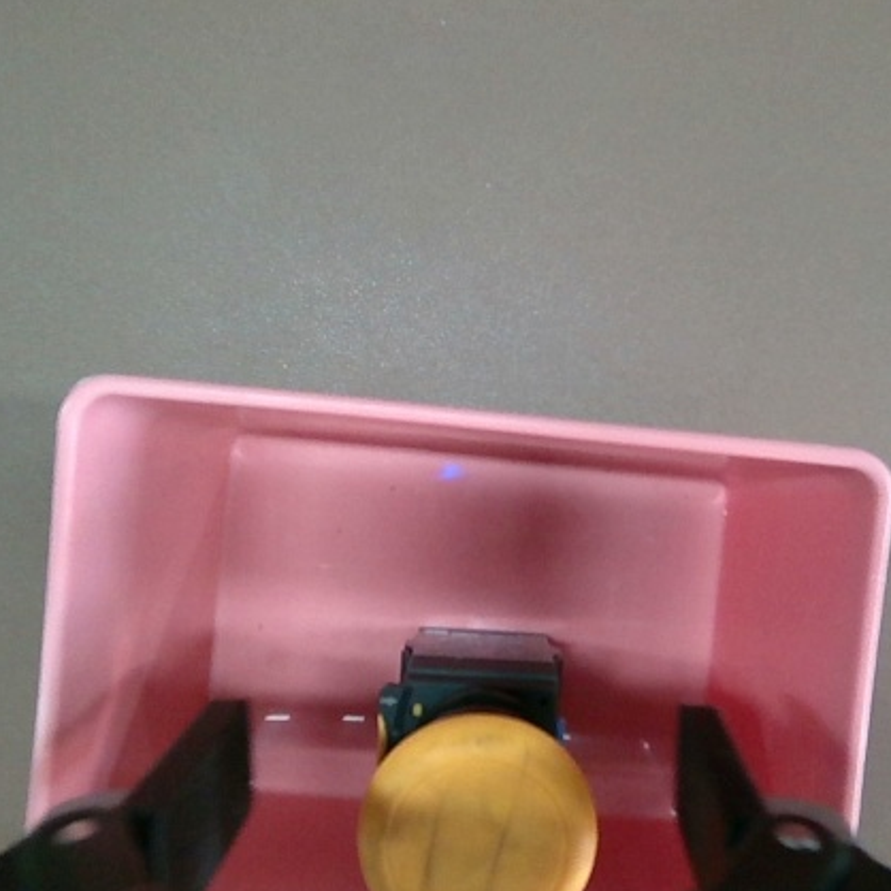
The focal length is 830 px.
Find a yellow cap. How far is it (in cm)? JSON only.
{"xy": [480, 813], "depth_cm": 13.0}
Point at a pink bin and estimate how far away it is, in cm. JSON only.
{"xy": [256, 546], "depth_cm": 21.0}
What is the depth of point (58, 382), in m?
0.207
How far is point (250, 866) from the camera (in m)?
0.182
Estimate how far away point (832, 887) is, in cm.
9.9
